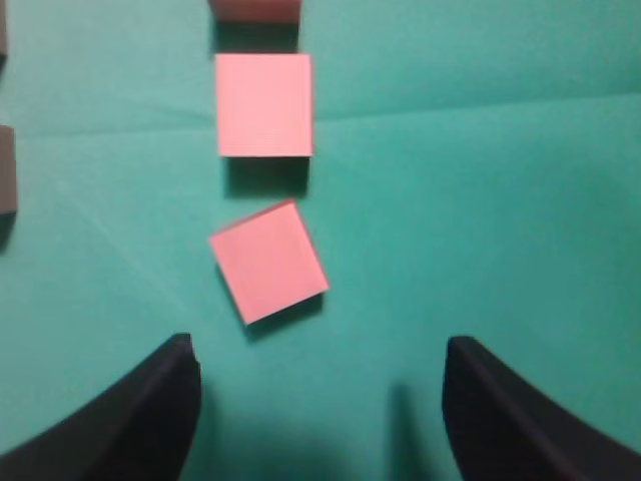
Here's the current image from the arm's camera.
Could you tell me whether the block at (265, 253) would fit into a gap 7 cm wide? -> Yes
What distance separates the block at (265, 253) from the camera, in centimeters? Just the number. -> 15.3
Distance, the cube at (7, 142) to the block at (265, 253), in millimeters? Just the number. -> 96
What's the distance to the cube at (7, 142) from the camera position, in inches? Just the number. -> 6.6
